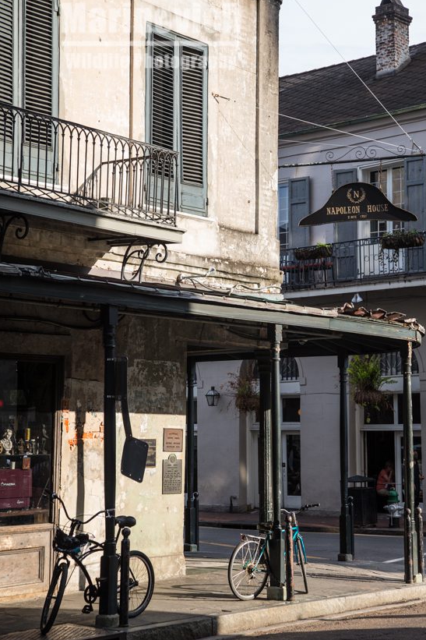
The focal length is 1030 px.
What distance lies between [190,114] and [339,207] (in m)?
3.58

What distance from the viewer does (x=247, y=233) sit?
1451cm

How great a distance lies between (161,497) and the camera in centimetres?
1306

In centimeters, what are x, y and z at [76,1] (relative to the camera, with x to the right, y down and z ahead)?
(-164, -383, 1244)

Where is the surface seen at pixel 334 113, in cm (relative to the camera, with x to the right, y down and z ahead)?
(321, -545, 2720)

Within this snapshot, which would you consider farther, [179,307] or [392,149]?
[392,149]

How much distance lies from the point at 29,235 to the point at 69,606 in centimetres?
407

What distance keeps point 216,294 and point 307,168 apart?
631 inches

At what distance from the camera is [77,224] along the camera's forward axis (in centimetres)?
1126

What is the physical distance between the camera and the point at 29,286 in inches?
372

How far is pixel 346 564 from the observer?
49.2ft

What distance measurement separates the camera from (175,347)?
13556 mm

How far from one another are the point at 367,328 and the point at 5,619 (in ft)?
19.3

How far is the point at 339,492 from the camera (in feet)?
82.1

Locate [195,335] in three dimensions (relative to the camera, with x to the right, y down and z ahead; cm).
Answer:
(-24, 21, 1380)

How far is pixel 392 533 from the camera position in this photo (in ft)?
70.4

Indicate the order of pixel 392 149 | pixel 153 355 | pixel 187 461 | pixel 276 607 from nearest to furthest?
pixel 276 607
pixel 153 355
pixel 187 461
pixel 392 149

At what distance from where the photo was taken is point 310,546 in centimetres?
1890

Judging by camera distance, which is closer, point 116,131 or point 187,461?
point 116,131

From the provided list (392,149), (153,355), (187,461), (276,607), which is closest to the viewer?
(276,607)

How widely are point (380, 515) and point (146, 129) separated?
14293 millimetres

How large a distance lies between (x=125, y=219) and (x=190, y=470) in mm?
6563

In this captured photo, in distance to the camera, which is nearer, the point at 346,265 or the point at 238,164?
the point at 238,164
